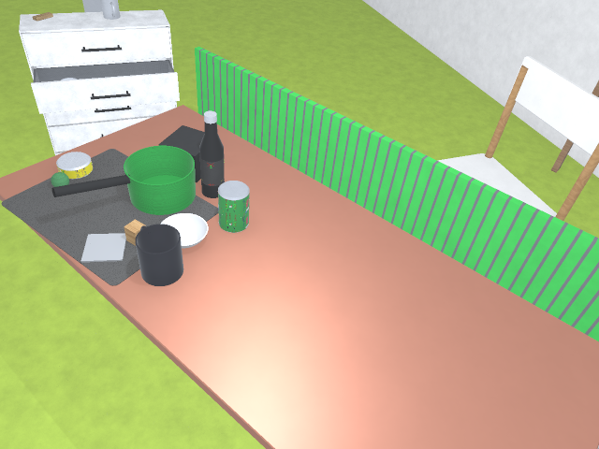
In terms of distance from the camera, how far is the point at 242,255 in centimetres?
112.6

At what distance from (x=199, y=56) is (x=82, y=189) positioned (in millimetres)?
682

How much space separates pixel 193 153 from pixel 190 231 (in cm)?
22.5

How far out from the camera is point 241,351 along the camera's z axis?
936 millimetres

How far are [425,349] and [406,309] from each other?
4.05 inches

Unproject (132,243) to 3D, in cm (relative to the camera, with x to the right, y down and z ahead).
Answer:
(-38.6, 4.4, 111.8)

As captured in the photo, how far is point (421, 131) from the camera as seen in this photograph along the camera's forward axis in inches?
113.60

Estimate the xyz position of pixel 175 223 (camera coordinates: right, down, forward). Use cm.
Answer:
(-29.8, -0.3, 116.2)

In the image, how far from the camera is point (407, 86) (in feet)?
10.920

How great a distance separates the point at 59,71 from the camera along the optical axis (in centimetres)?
199.5

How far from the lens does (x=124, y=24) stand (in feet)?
6.436

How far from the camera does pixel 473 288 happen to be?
1114 mm

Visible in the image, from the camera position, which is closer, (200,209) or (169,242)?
(169,242)

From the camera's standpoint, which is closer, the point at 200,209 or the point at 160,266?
the point at 160,266

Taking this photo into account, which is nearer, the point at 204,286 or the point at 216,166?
the point at 204,286

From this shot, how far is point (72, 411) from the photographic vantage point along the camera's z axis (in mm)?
1450

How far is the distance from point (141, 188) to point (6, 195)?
14.26 inches

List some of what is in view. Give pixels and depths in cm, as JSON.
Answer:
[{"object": "pot", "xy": [150, 171], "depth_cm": 129.3}, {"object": "bottle", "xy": [211, 157], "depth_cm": 118.6}]
